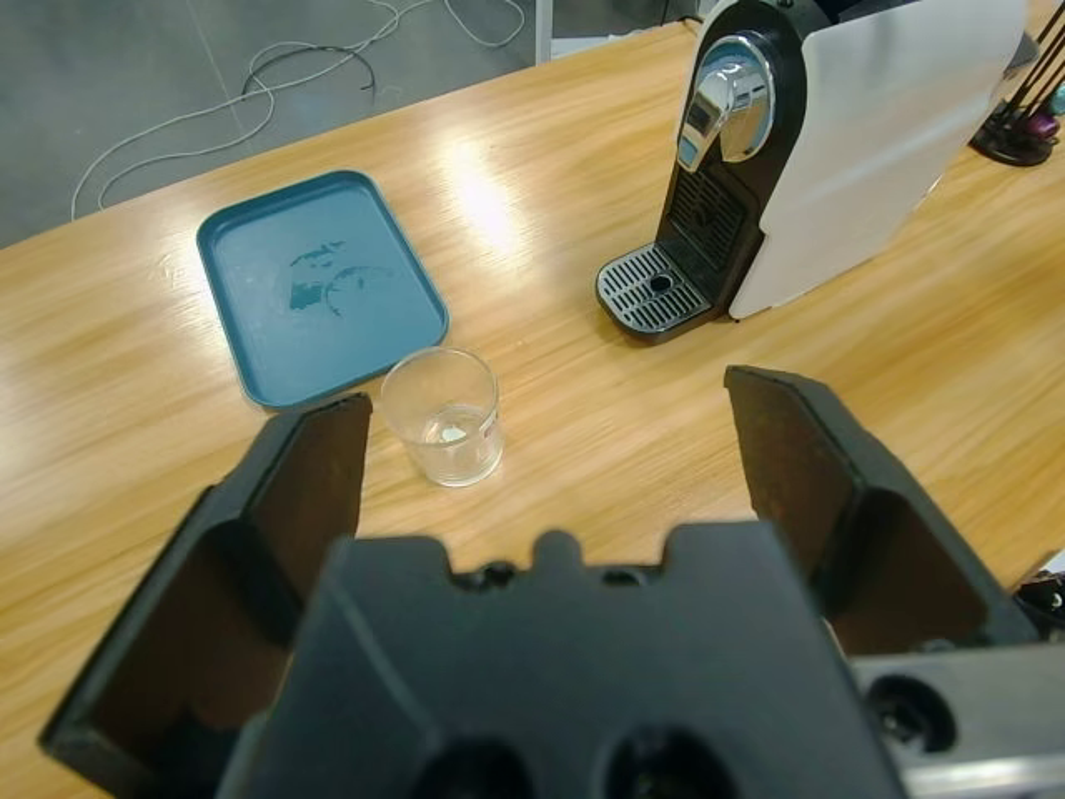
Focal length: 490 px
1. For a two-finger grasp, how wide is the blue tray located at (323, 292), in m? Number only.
0.173
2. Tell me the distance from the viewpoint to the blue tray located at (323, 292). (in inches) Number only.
17.3
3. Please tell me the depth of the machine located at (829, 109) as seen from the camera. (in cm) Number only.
26.3
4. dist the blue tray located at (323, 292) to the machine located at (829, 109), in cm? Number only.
39.4
